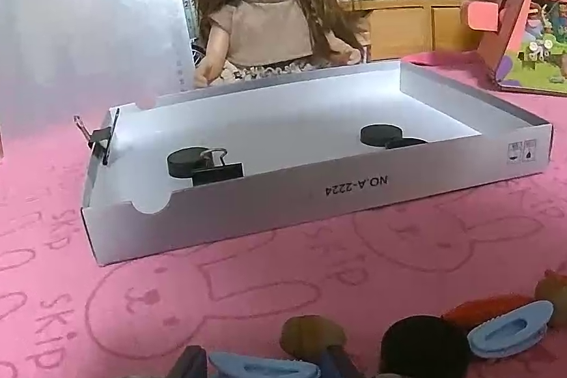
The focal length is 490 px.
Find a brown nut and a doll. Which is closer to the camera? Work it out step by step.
Brown nut: at (312, 335), depth ≈ 17.7 cm
Doll: at (269, 6), depth ≈ 48.1 cm
Depths: 17.7 < 48.1
Closer to the camera: brown nut
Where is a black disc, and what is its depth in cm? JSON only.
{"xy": [426, 351], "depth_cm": 16.7}
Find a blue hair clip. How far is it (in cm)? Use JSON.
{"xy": [263, 375], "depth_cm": 16.2}
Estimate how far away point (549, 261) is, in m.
0.220
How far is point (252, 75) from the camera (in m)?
0.521
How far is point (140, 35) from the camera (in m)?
0.474
